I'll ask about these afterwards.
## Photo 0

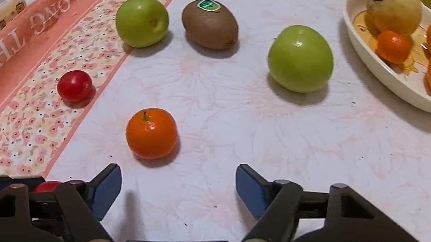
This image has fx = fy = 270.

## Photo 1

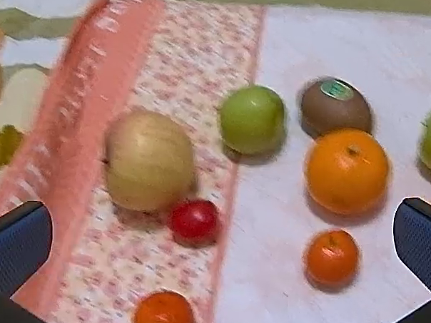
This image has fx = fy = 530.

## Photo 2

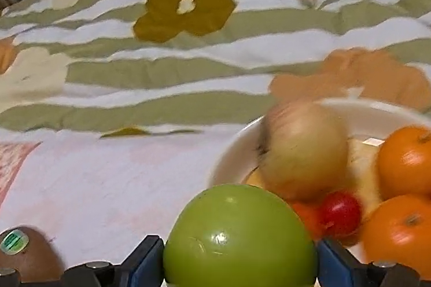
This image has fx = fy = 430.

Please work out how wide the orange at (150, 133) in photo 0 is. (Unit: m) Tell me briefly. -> Best guess: 0.037 meters.
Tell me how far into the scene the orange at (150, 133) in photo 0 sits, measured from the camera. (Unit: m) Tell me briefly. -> Its depth is about 0.179 meters.
